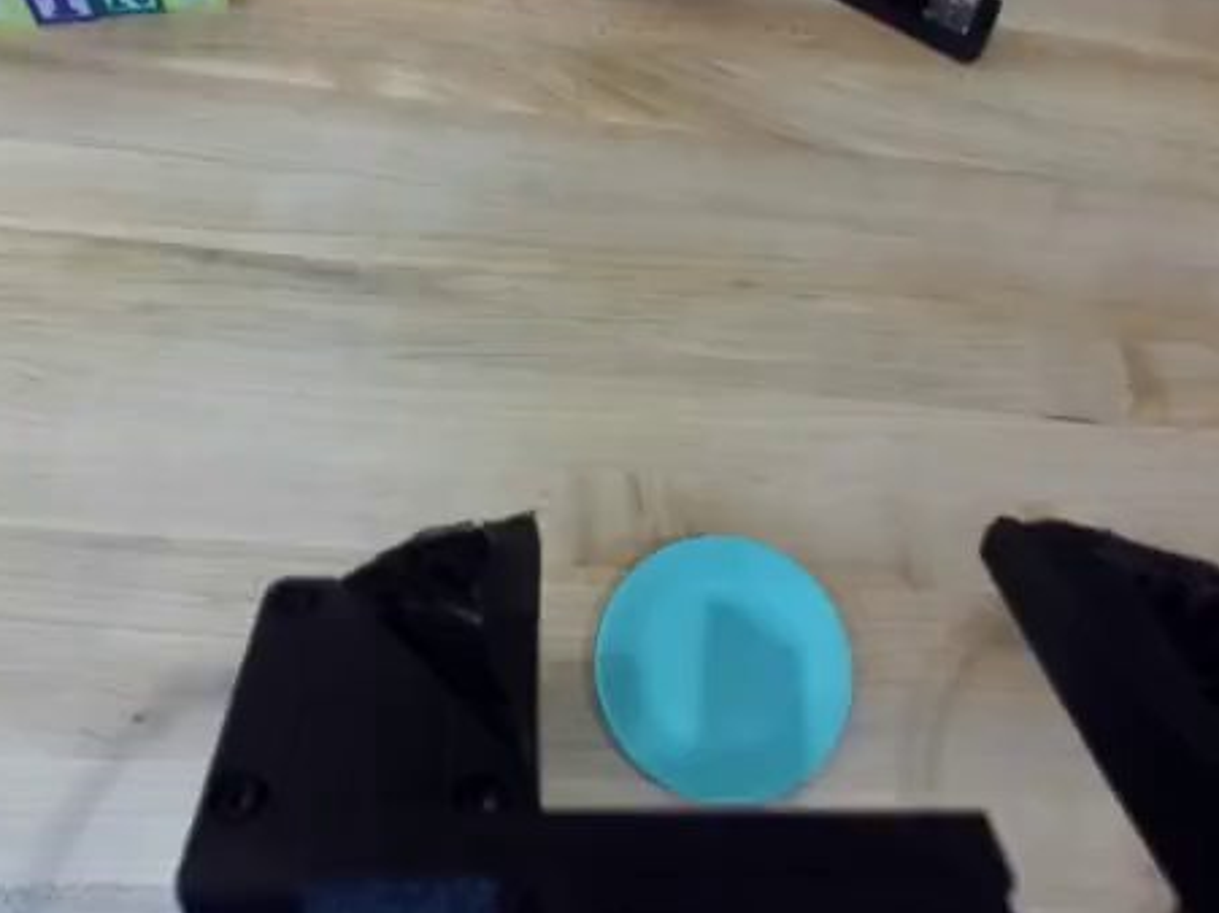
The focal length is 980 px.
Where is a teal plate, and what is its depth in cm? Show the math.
Position in the image: (725, 671)
Opposite edges: (595, 669), (850, 669)
Span in pixels = 850 − 595 = 255 px
Real span ≈ 11.3 cm
Distance = focal length × real span ÷ span in pixels = 980 × 11.3 ÷ 255 = 43.4 cm
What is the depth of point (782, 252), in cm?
49.5
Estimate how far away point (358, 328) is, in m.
0.46
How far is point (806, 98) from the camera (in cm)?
52.2
